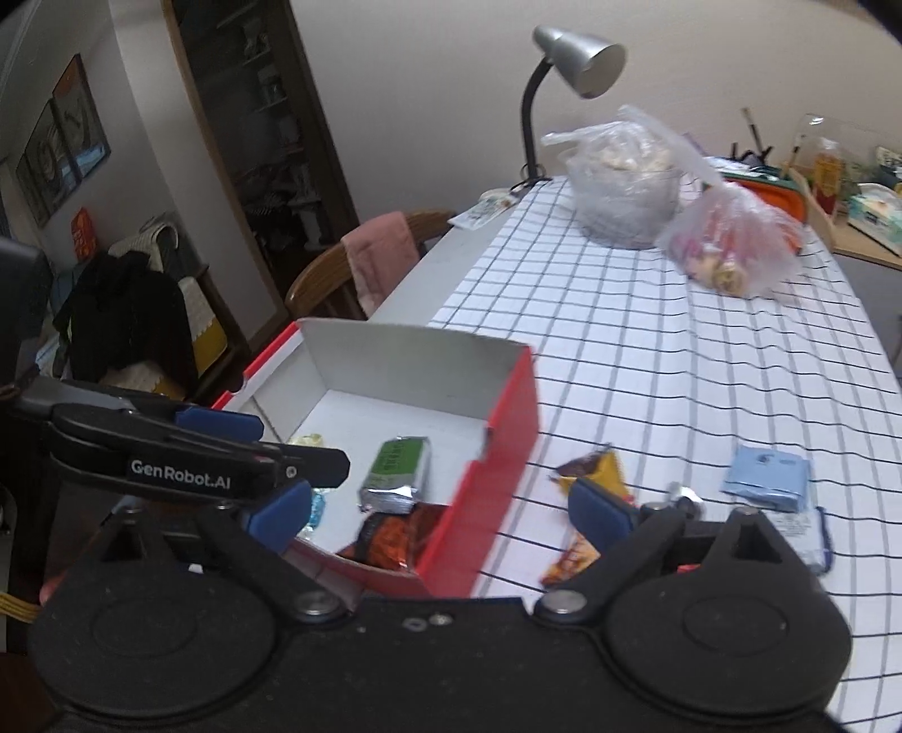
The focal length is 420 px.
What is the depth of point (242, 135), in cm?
282.4
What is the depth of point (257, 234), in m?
3.061
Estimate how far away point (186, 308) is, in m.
1.601
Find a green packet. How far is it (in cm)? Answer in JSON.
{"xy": [393, 487], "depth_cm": 32.4}
